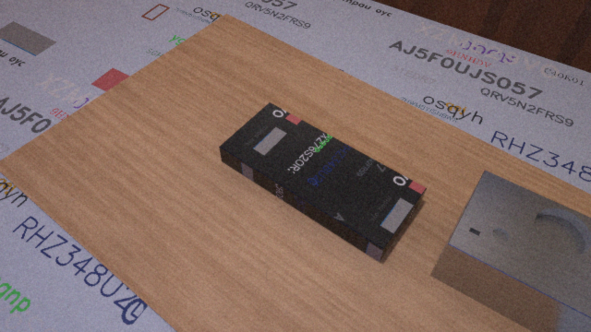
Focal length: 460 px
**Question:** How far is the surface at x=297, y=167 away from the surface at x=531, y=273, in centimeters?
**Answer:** 23.7 centimetres

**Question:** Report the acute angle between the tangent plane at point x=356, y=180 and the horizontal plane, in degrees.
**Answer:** 0 deg

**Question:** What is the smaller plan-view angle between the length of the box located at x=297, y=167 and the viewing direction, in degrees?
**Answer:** 54 deg

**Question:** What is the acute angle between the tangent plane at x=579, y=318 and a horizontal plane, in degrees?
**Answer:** 89 deg

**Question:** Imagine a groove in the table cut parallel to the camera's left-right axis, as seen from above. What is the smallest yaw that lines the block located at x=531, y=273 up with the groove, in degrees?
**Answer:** 33 deg

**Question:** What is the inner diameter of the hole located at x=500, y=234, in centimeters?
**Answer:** 1.4 centimetres

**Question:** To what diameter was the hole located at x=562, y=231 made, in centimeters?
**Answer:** 4.8 centimetres

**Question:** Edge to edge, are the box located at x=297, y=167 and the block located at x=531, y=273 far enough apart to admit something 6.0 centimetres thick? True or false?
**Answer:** False

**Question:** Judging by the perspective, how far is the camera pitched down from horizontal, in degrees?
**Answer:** 52 deg

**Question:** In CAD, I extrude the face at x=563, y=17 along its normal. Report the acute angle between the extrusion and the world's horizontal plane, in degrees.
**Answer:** 0 deg

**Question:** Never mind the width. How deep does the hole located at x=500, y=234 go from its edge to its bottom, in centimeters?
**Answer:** 0.4 centimetres

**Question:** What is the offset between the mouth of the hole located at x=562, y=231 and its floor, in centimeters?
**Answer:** 1.1 centimetres

